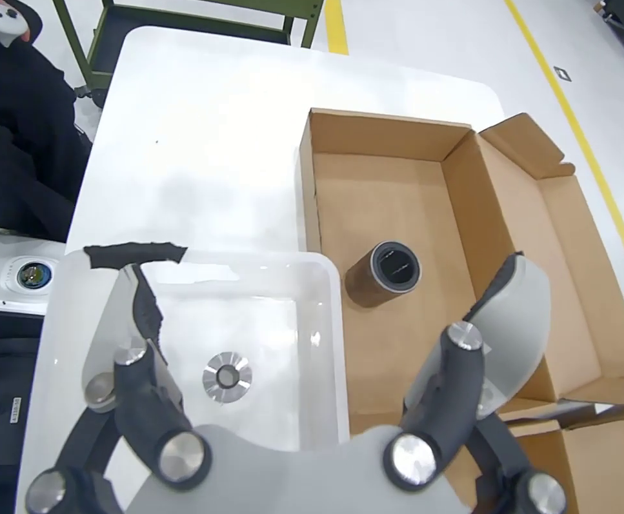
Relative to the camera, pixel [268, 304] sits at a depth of 31.5 centimetres.
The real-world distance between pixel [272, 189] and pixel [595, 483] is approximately 43.9 centimetres.
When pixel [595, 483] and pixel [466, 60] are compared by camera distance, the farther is pixel [466, 60].
